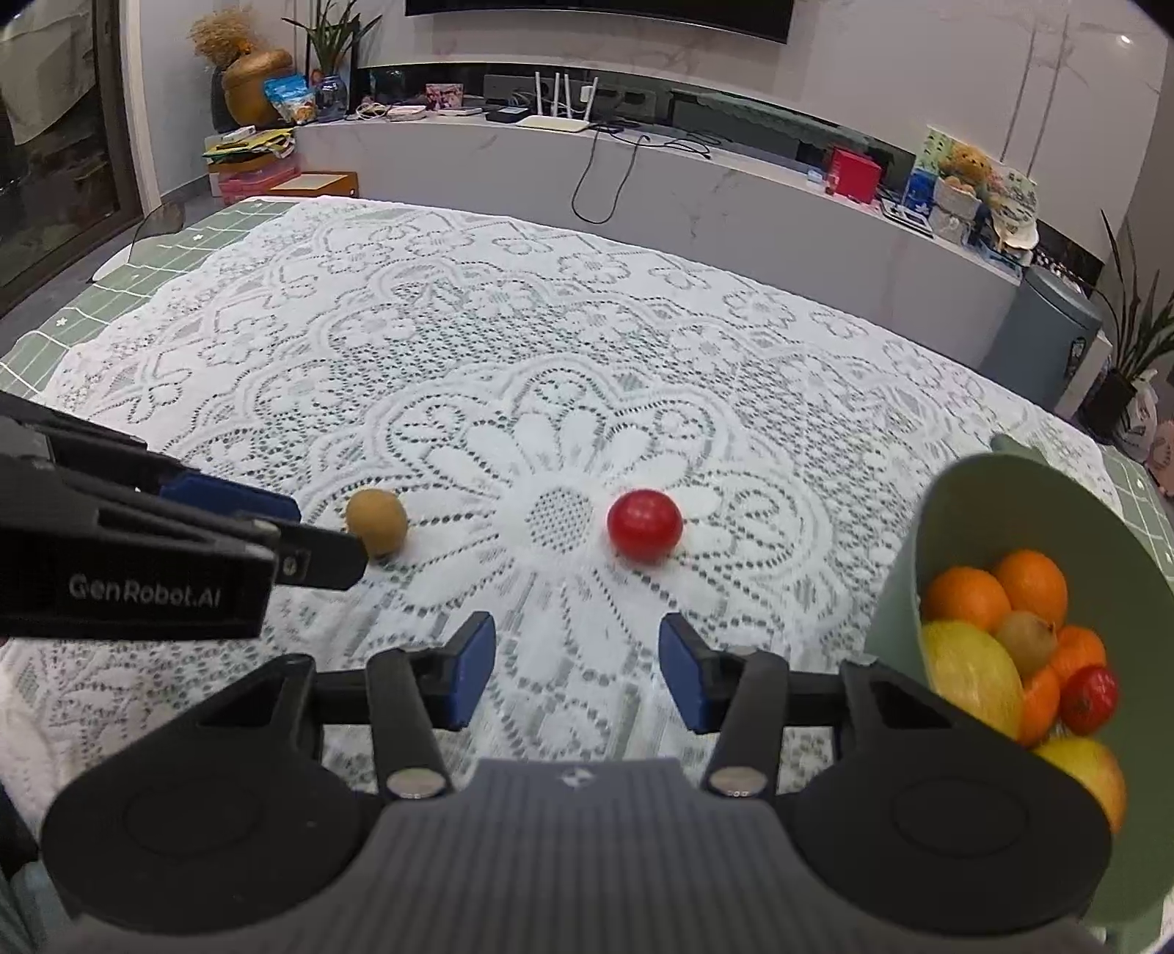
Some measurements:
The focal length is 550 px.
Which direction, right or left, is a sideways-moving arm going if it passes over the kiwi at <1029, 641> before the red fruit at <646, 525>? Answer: Left.
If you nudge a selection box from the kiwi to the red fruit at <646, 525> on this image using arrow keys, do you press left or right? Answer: Left.
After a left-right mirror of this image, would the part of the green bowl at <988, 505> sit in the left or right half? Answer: Left.
